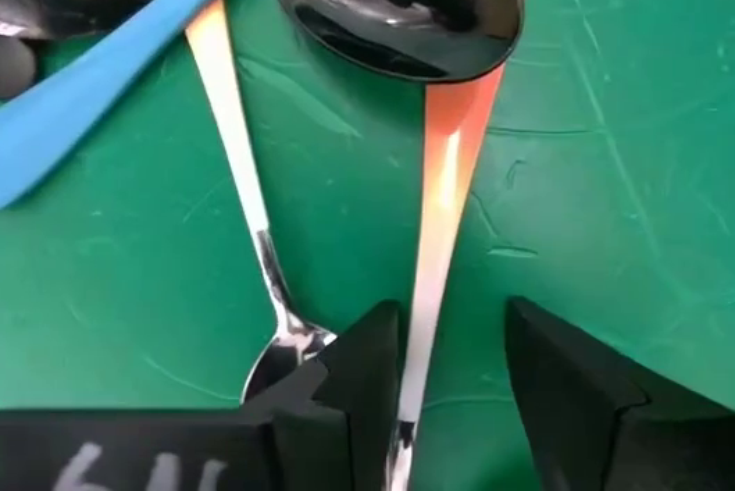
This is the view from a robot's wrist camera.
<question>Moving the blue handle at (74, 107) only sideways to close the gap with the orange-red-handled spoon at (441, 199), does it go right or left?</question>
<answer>right</answer>
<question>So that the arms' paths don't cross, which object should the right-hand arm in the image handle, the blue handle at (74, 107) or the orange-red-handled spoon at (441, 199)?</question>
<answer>the orange-red-handled spoon</answer>
